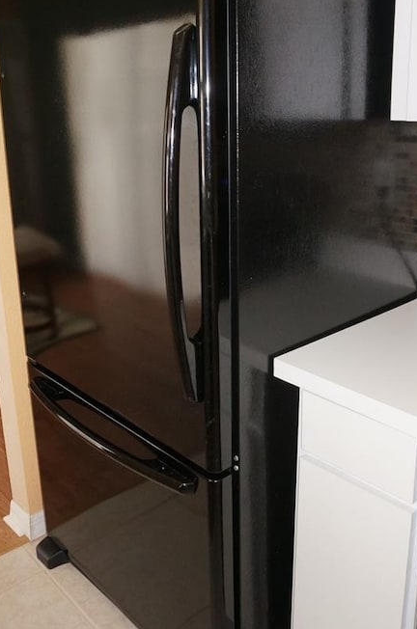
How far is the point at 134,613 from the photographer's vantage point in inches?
71.9

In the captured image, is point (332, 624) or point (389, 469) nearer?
point (389, 469)

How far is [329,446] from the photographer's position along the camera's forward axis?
4.64 feet

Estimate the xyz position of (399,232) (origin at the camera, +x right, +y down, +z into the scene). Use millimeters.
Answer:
(486, -210, 1687)

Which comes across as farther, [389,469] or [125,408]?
[125,408]

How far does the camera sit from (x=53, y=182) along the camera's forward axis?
157 centimetres

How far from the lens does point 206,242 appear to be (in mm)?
1235

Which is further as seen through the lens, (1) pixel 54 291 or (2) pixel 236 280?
(1) pixel 54 291

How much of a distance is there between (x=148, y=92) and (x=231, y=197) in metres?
0.26

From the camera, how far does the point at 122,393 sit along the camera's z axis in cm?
158

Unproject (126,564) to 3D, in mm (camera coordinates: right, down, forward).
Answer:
(-218, 662, 1789)

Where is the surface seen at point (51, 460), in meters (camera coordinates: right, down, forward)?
(-0.47, 0.44, 1.99)

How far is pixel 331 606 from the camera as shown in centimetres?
153

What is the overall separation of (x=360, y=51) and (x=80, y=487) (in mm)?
1353

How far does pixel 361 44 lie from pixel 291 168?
334 millimetres

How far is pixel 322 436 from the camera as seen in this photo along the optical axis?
1422mm

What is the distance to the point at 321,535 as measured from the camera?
149 centimetres

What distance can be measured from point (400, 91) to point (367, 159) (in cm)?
17

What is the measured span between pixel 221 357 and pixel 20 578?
1.22 metres

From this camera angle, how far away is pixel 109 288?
1.50 metres

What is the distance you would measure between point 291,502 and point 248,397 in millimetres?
354
